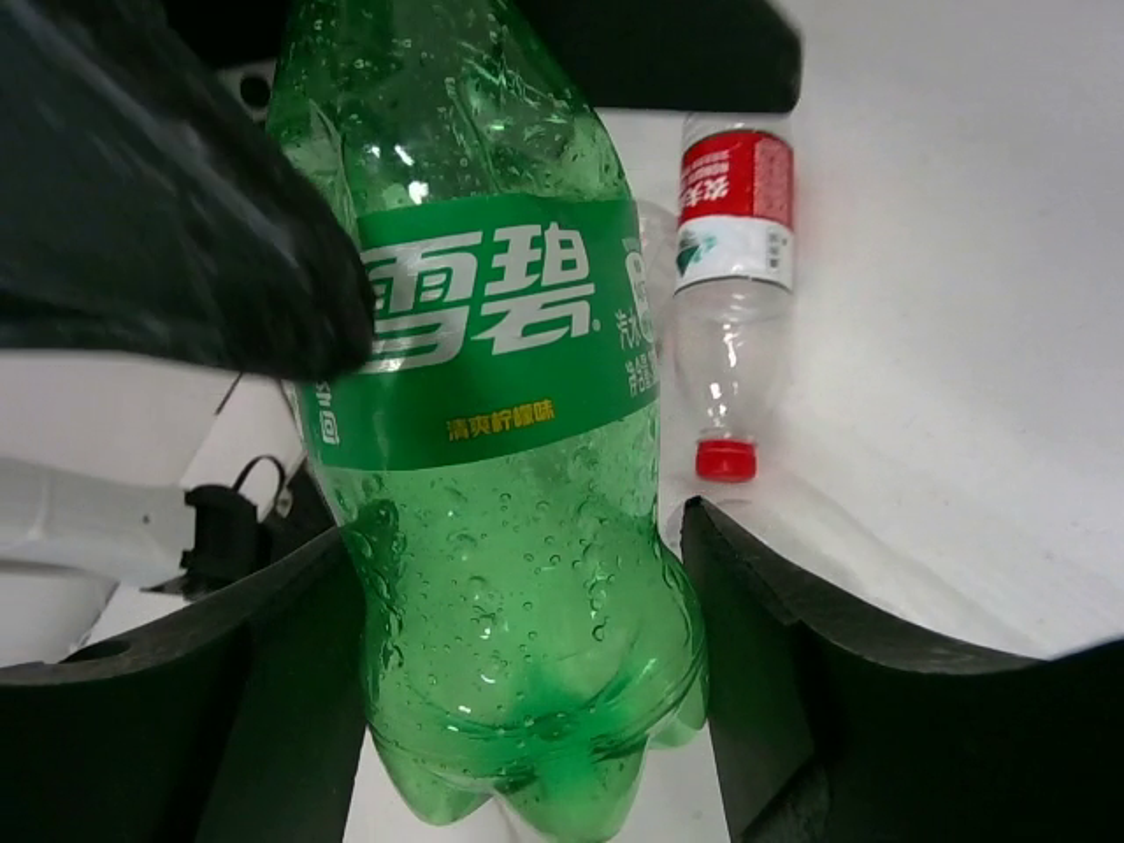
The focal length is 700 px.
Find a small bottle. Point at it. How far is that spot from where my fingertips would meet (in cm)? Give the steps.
Where the fingertips would meet: at (540, 516), depth ≈ 14.9 cm
Small bottle: at (734, 183), depth ≈ 37.2 cm
Forward = object depth - fingertip depth = 37.2 - 14.9 = 22.3 cm
Right of the fingertips ≈ 9.6 cm
Down from the fingertips ≈ -15.0 cm
Straight-line distance = √(forward² + right² + down²) = √(22.3² + 9.6² + (-15.0)²) = 28.5 cm
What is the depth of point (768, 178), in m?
0.37
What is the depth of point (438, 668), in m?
0.10
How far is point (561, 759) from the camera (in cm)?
10.1
